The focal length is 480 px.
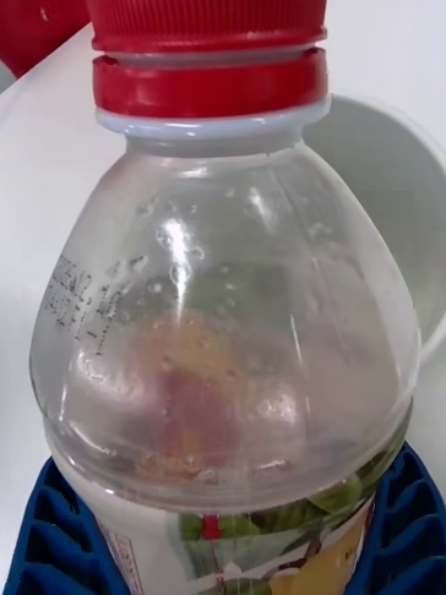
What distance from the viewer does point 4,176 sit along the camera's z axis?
67.3 cm

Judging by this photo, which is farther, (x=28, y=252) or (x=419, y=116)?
(x=28, y=252)

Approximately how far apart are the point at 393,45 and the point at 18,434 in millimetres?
622

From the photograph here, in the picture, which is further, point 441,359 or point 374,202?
point 441,359

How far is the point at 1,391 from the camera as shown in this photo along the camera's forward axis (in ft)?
1.855

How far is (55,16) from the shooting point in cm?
69.9

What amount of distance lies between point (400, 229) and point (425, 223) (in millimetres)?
46

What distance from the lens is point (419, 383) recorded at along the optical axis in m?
0.441

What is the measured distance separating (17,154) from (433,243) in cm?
59.4

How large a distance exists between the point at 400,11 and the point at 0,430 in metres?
0.681

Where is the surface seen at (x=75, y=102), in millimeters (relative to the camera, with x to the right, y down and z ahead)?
(-213, -283, 682)

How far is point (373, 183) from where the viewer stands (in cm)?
34.6

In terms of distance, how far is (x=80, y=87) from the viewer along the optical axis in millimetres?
688

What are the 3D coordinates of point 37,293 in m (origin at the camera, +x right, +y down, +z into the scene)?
(-0.228, -0.006, 0.596)

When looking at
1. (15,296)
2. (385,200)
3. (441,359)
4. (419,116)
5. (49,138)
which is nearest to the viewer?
(385,200)

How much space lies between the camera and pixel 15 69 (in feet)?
2.534

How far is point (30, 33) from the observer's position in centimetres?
70.9
